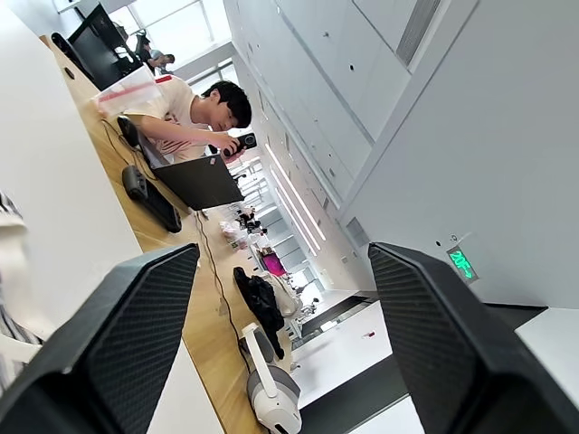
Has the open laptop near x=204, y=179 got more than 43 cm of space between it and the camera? Yes
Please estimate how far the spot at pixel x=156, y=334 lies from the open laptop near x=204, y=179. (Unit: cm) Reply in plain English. Best guess: 99.7 cm.
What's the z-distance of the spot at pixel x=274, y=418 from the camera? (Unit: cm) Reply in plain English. The spot at pixel x=274, y=418 sits about 58.6 cm away.
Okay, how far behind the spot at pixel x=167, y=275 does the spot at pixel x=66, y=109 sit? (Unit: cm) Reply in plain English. 47.3 cm more distance.
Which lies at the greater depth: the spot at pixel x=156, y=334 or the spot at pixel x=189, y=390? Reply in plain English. The spot at pixel x=189, y=390 is further.
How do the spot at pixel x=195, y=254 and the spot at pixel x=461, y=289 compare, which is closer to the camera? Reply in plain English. It's the spot at pixel x=461, y=289.
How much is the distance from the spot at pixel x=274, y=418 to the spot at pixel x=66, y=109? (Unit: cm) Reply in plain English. The distance is about 77.1 cm.
